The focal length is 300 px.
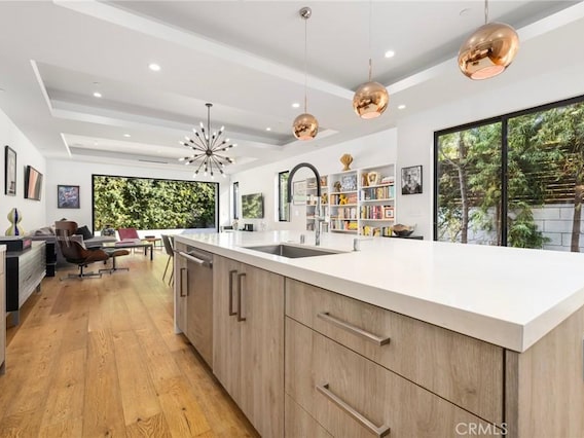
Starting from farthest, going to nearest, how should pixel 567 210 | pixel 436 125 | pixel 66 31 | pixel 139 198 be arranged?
pixel 139 198
pixel 436 125
pixel 567 210
pixel 66 31

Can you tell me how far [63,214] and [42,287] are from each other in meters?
4.84

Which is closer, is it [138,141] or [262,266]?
[262,266]

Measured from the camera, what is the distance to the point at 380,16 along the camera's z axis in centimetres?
277

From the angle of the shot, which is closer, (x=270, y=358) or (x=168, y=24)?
(x=270, y=358)

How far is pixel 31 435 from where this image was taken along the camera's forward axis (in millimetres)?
1447

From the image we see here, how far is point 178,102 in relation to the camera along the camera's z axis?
4.79 metres

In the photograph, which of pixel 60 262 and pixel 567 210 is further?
pixel 60 262

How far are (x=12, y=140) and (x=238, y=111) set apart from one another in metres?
3.64

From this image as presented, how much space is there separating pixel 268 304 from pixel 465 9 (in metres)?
3.12

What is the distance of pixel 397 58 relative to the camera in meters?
3.55

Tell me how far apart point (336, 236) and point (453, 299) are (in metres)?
1.84

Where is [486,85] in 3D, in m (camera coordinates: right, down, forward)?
(2.40, -1.65, 3.79)

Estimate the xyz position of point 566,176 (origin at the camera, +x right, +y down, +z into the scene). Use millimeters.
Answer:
(3056, -476, 3464)

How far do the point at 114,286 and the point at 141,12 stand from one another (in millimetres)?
3696

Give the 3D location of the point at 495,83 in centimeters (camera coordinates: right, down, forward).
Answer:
(247, -165, 374)

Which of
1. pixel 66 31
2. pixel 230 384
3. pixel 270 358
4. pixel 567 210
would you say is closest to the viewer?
pixel 270 358

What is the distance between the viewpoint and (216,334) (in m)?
1.81

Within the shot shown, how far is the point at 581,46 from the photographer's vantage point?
293cm

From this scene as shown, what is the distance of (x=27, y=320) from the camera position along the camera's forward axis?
2976mm

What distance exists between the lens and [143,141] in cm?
621

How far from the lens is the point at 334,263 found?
117 centimetres

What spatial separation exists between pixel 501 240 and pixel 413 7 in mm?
3021
